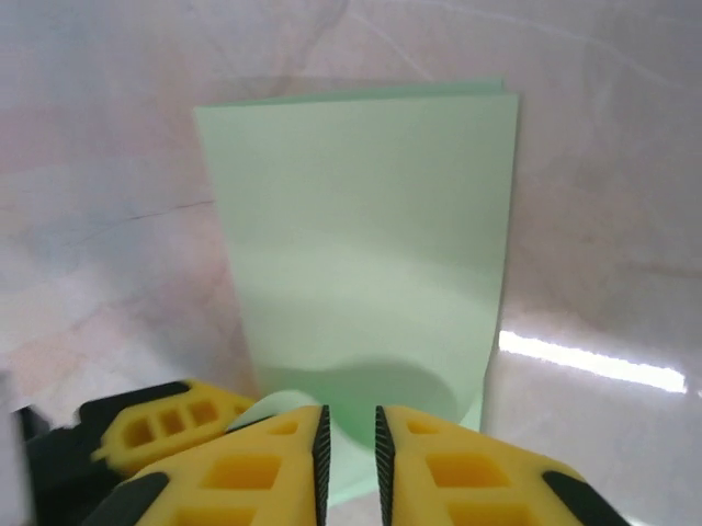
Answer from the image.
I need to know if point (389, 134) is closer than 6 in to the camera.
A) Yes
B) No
A
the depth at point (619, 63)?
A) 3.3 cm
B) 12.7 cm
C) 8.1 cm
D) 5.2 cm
C
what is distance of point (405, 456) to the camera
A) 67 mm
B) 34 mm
A
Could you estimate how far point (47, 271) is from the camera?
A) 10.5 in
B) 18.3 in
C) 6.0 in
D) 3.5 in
A
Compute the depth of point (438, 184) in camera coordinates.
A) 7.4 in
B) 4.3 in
B
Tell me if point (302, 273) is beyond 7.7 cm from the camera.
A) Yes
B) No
A
